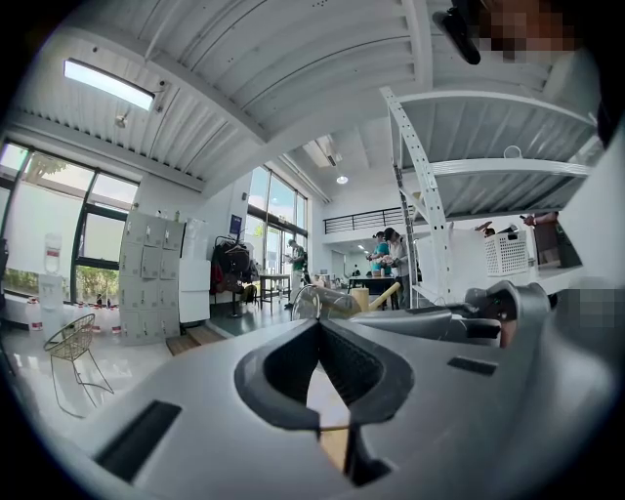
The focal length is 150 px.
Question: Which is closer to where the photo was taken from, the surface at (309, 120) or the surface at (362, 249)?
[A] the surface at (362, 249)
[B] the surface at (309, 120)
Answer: [B]

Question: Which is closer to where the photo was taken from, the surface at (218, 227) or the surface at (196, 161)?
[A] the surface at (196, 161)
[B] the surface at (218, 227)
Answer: [A]

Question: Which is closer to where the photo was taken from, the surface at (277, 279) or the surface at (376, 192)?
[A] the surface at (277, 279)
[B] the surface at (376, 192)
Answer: [A]

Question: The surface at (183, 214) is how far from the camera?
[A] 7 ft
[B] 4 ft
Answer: [A]

